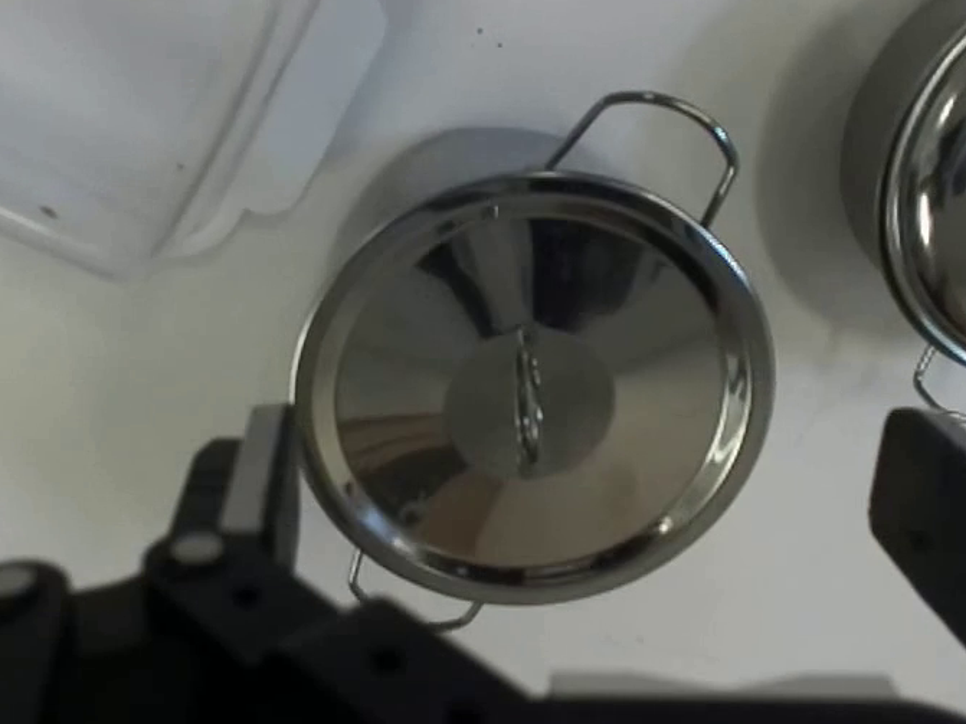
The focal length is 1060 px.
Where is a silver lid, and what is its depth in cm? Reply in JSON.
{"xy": [629, 454], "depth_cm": 21.4}
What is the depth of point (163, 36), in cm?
26.2
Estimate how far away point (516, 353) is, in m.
0.212
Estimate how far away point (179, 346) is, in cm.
29.1
